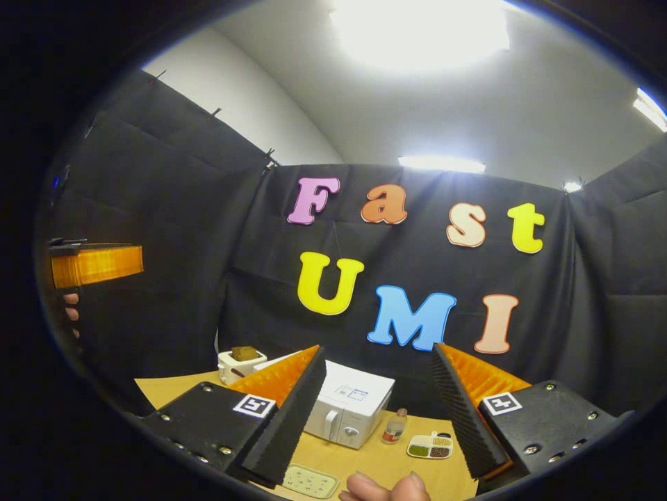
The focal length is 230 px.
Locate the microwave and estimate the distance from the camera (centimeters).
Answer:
(348, 407), 45.3 centimeters

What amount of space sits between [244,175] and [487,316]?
1555mm

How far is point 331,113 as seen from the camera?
2.34 meters

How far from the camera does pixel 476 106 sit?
149.6cm

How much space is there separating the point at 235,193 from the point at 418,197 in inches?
41.10

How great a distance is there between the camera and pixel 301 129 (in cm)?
242.9

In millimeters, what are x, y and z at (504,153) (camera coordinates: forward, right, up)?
(1938, 2071, 1460)

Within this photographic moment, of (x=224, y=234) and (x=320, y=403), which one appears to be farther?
(x=224, y=234)

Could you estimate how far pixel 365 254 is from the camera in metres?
1.03

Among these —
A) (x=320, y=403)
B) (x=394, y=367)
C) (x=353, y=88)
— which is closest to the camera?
(x=320, y=403)

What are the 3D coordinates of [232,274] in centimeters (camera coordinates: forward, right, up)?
(120.0, -59.9, -15.1)

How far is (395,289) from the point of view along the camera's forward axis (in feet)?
3.05

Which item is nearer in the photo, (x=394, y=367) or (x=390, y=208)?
(x=394, y=367)

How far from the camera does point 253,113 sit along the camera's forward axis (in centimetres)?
183.2

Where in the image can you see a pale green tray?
[310, 480]

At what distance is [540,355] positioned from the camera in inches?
20.34

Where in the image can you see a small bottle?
(394, 426)

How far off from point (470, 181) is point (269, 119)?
7.277 feet

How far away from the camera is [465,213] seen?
914 millimetres

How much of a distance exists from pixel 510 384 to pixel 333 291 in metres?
0.98
